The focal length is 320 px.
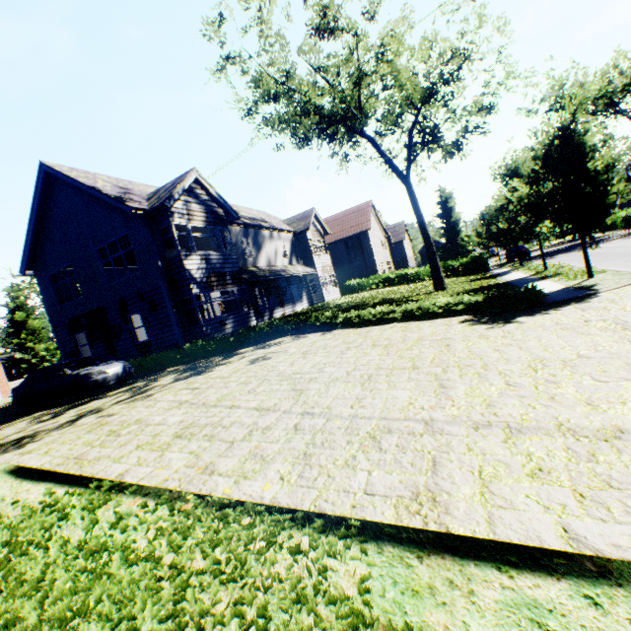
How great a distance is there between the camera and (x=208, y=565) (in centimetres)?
275

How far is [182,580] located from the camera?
8.73 ft

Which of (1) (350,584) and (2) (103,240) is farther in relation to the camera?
(2) (103,240)

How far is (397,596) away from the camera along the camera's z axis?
87.8 inches

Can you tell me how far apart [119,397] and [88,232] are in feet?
37.1

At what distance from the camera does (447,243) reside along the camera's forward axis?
55.7 m

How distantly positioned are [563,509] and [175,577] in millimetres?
3256

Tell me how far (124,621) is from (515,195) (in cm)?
1575

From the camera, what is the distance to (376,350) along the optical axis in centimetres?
864

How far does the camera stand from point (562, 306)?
31.7 ft

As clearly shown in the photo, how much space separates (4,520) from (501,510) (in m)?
5.87

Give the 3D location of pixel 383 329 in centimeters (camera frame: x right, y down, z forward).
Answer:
(244, 52, 1141)

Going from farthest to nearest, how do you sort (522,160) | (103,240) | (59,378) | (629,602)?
(522,160) > (103,240) > (59,378) > (629,602)

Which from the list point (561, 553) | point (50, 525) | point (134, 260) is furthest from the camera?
point (134, 260)

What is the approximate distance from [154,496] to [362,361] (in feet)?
16.9

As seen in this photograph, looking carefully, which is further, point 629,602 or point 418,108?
point 418,108

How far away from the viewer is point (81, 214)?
16484mm

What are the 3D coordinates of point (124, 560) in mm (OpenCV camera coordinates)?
(-1805, 2318, 2984)

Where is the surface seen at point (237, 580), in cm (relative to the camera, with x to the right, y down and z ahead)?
(-64, 216, 257)

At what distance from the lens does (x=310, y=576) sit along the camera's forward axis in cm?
251

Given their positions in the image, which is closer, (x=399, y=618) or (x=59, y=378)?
(x=399, y=618)

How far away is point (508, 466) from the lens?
10.2 ft

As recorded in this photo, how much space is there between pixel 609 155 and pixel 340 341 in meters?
11.6
